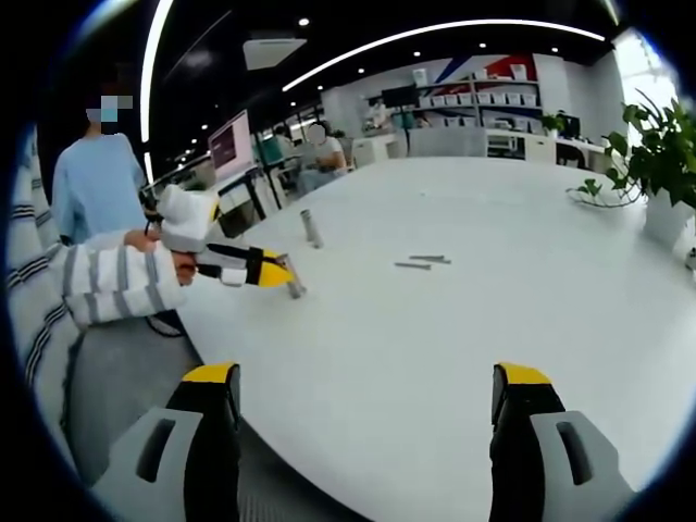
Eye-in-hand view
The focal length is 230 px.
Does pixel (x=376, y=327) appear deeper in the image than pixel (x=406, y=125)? Nope.
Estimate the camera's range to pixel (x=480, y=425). About 5.1 inches from the camera.
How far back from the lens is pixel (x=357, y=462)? Approximately 5.1 inches.
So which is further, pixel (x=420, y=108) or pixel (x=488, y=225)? Farther: pixel (x=420, y=108)
